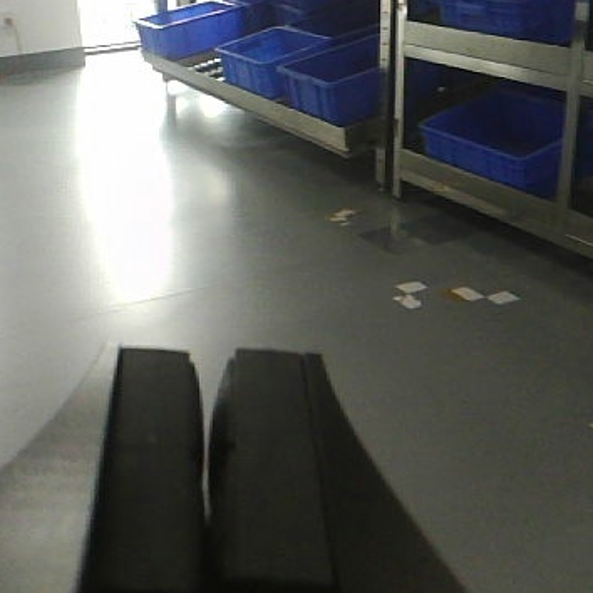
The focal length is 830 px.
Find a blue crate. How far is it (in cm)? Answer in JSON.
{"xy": [268, 44], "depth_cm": 293.7}
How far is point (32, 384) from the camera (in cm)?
181.9
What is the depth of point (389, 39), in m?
2.341
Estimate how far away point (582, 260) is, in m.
2.156
